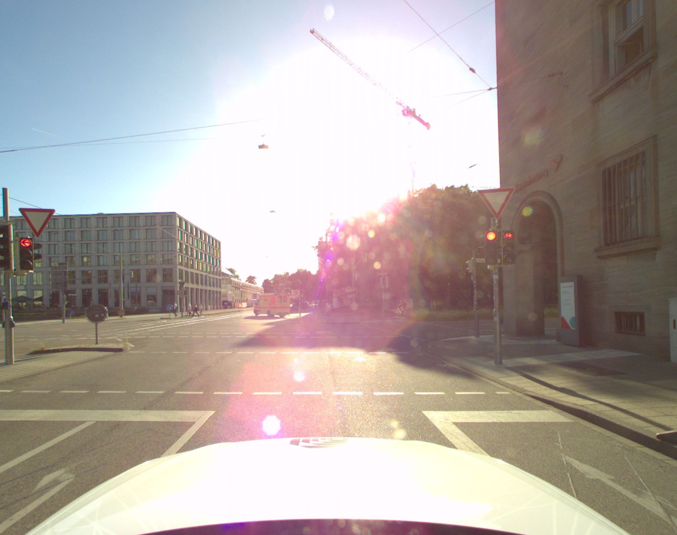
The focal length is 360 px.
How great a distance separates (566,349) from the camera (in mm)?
9741

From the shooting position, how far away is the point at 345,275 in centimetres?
4850

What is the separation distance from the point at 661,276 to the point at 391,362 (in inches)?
240

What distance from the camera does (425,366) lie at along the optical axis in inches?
341

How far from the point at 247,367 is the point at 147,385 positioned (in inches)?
96.3

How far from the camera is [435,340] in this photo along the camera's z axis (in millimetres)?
14086

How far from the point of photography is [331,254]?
162 feet

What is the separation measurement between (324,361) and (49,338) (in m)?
15.7

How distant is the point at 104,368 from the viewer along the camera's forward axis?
8175mm

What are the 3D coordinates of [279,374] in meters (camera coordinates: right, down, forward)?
(-1.31, 2.33, 7.69)

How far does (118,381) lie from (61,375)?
5.27 ft

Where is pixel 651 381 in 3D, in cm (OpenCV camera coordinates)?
(515, 187, 617)

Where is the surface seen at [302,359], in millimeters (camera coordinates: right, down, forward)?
(-1001, 2503, 9650)

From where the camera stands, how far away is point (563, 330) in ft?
35.3

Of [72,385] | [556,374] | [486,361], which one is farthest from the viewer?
[486,361]

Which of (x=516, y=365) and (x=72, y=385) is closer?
(x=72, y=385)

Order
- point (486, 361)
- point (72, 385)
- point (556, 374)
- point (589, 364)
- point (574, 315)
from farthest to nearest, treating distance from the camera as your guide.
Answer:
point (574, 315), point (486, 361), point (589, 364), point (556, 374), point (72, 385)

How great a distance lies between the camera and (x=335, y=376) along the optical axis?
7.41m

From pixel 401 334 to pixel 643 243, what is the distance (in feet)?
32.7

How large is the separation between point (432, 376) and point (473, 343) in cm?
532

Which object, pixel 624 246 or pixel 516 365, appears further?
pixel 624 246

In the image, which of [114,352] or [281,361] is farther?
[114,352]

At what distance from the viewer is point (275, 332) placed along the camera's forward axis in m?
18.0
